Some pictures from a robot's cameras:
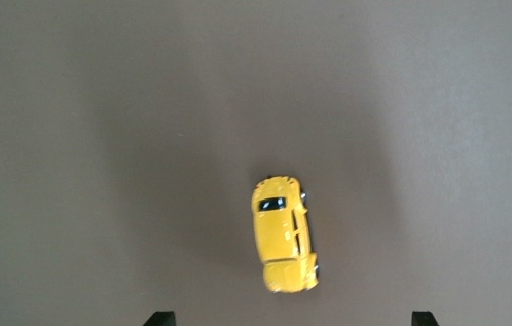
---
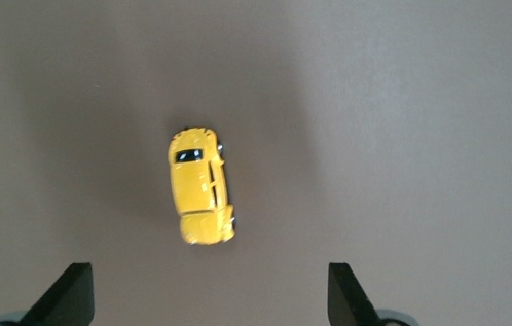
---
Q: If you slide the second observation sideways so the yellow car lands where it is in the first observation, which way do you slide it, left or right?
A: Right.
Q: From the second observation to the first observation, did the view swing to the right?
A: No.
